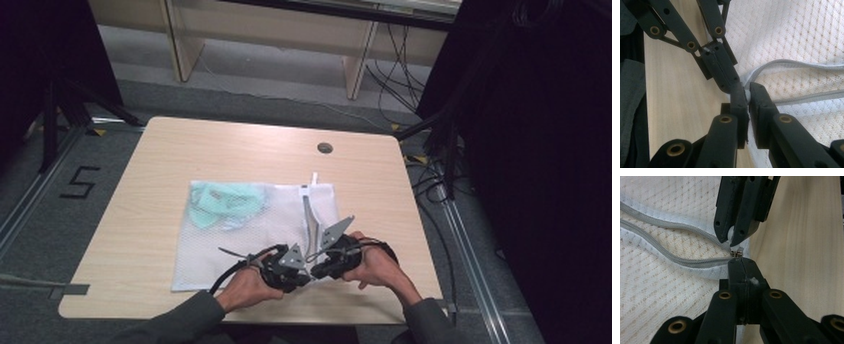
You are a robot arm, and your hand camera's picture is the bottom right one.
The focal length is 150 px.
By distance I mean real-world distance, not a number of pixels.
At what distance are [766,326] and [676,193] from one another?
144 mm

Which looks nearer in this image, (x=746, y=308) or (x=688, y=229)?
(x=746, y=308)

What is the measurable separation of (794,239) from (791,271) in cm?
3.4

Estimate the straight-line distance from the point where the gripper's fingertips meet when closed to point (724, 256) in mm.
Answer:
19

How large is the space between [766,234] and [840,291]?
0.075m

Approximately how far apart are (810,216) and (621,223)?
173 mm

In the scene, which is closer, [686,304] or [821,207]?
[686,304]

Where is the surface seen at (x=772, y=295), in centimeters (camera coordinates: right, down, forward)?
(1.6, 1.4, 6.1)

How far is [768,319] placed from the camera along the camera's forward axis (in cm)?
6.0

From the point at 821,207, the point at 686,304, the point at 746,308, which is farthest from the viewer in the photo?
the point at 821,207

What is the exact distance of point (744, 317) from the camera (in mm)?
69

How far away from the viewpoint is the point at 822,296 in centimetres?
11.7

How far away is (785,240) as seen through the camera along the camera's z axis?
139 mm

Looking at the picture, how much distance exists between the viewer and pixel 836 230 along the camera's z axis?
5.90 inches

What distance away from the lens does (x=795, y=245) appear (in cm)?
13.7

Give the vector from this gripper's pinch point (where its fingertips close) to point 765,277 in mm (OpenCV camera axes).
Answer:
(20, 6, 6)

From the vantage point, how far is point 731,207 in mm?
86

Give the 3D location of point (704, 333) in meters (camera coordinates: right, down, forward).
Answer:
(-0.008, 0.022, 0.044)

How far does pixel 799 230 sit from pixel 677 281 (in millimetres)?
119

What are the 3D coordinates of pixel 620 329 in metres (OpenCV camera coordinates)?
(-0.070, 0.043, 0.092)

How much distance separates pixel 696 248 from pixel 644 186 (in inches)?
3.54

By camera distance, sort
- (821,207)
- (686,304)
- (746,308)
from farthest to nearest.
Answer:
(821,207), (686,304), (746,308)

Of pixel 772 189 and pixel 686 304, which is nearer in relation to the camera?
pixel 772 189

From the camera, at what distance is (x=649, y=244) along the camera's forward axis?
116mm

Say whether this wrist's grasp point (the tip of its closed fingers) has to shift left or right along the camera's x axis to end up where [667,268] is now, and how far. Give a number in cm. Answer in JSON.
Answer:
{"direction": "left", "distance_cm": 5.6}

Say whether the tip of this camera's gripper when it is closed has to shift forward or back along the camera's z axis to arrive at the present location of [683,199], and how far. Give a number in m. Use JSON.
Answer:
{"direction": "forward", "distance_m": 0.033}

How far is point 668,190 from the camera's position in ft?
0.489
